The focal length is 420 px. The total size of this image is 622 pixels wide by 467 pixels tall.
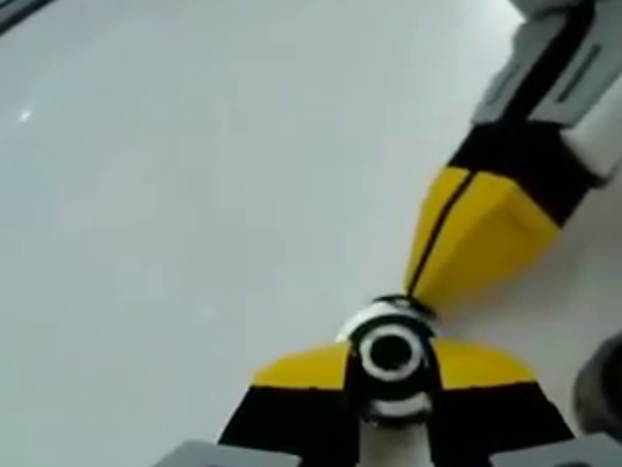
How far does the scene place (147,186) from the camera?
0.236 m

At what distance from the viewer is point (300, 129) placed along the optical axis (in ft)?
0.794

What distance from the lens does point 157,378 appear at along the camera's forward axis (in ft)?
0.517

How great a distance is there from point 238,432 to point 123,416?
0.332 feet

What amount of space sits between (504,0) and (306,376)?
381 millimetres

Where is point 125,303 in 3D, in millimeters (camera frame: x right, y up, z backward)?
(-88, -36, -185)

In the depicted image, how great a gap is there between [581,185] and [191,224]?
0.175 m

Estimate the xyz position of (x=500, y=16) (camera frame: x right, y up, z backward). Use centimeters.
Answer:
(15.9, 18.3, -29.8)

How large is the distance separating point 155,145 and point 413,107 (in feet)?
0.549

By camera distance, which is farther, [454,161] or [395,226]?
[395,226]

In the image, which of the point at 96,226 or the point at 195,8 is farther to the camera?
the point at 195,8

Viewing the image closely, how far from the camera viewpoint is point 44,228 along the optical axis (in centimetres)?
23.1

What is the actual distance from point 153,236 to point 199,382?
0.086 metres

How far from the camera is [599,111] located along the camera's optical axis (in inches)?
3.52

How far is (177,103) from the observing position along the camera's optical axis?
0.293m

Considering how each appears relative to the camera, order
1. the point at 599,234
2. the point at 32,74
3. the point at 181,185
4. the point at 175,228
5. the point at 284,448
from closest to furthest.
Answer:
the point at 284,448 < the point at 599,234 < the point at 175,228 < the point at 181,185 < the point at 32,74

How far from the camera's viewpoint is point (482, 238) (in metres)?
0.117

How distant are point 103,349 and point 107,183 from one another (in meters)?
0.117

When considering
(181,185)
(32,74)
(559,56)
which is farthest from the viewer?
(32,74)

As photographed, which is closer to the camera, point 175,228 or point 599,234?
point 599,234

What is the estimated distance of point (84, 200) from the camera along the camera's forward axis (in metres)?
0.240

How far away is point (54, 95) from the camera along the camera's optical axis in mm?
366

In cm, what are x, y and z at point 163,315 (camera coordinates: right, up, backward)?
(-6.5, -3.8, -17.7)
